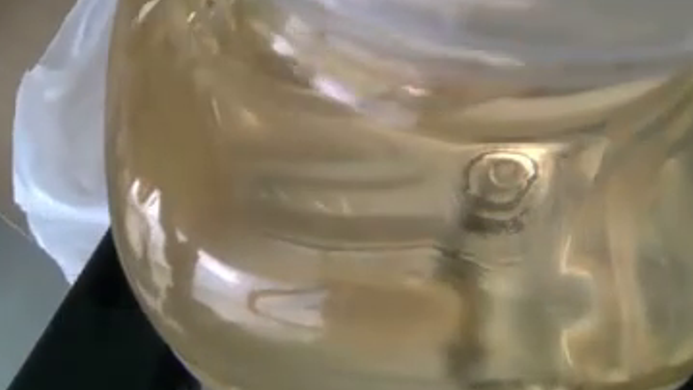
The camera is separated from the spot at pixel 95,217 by 18.1 in.
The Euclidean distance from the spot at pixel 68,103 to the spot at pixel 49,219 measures 4.5 in.
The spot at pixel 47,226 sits 18.8 in from the camera.
